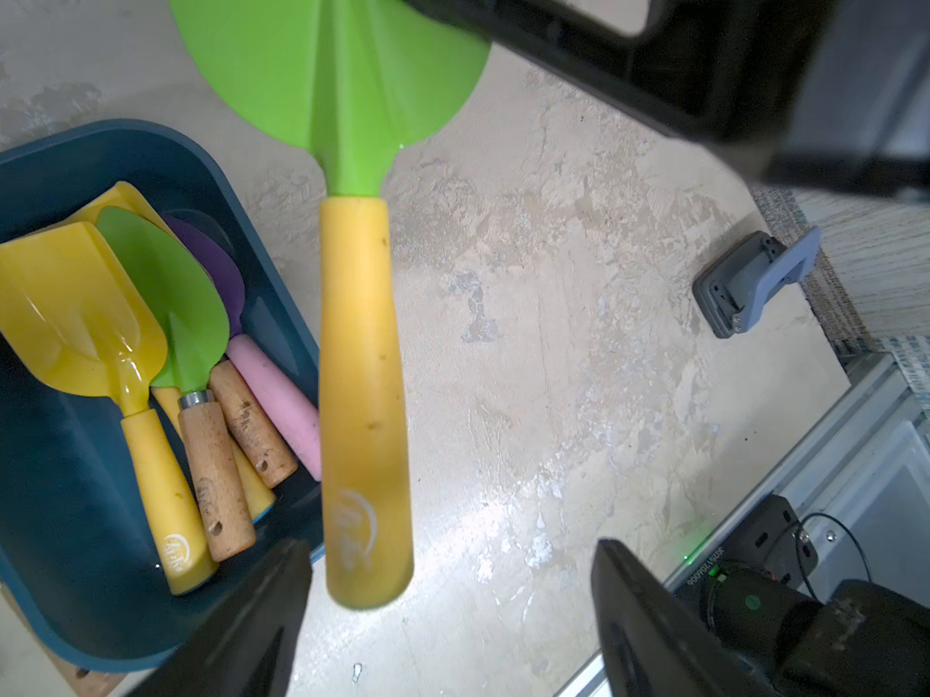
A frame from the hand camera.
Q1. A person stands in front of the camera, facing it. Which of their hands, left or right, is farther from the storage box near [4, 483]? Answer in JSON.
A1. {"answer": "left"}

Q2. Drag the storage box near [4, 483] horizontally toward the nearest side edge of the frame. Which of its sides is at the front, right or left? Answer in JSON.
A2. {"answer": "left"}

